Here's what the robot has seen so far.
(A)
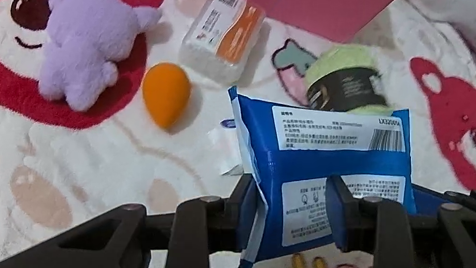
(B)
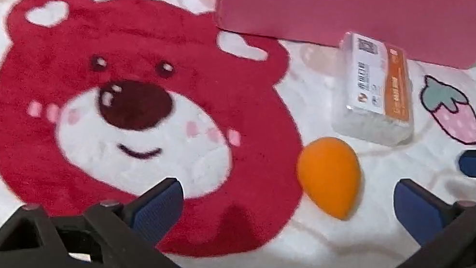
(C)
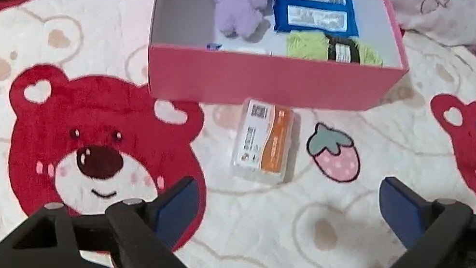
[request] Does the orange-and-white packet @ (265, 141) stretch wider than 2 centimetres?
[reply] Yes
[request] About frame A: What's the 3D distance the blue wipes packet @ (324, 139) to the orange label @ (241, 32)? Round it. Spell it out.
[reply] Twenty-one centimetres
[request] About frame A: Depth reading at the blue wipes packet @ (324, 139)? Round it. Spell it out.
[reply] Fifteen centimetres
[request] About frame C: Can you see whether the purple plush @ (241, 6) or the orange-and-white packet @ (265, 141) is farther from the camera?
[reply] The purple plush
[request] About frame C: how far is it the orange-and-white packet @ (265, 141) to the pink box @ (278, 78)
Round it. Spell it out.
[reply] Seven centimetres
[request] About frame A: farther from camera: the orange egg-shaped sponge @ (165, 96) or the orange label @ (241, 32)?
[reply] The orange label
